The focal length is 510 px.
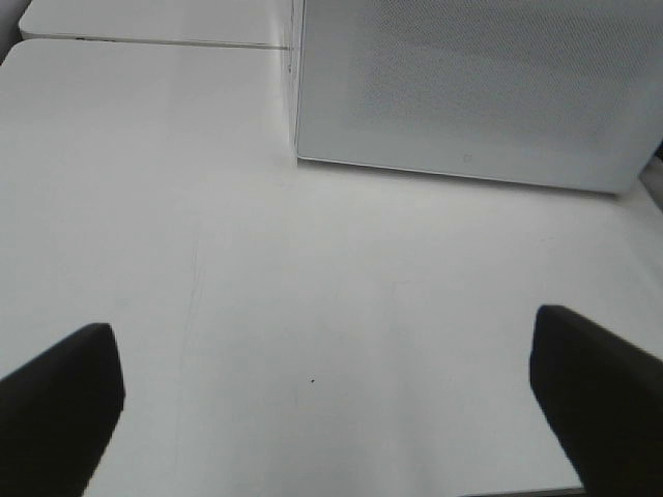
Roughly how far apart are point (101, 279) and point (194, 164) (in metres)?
0.15

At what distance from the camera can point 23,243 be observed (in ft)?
1.46

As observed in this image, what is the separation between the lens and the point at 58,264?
1.415 feet

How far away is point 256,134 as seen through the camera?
0.56 m

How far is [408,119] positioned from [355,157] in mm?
66

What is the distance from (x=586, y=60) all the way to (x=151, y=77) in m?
0.47

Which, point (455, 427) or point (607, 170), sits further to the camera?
point (607, 170)

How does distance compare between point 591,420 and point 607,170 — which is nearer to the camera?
point 591,420

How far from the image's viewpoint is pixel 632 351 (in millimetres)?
95

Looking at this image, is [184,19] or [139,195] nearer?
[139,195]

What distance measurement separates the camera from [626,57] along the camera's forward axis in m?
0.43

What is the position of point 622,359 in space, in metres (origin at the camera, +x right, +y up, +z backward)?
(0.052, -0.024, -0.092)

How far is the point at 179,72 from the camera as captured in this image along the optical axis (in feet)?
2.06

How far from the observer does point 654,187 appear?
1.728ft

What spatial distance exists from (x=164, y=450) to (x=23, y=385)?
0.28 metres

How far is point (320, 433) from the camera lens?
35.0 centimetres

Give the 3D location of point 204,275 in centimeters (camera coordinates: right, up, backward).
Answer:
(-10.5, -4.2, -43.1)

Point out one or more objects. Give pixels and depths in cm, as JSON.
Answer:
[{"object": "microwave door", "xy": [466, 84], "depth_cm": 45.0}]
